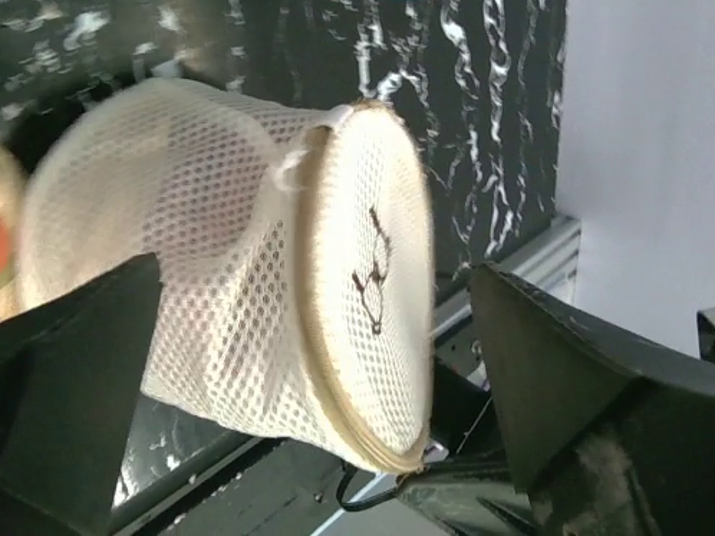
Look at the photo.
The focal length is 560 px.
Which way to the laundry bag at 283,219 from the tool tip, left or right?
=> left
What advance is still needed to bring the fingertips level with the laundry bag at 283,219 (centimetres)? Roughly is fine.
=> 4
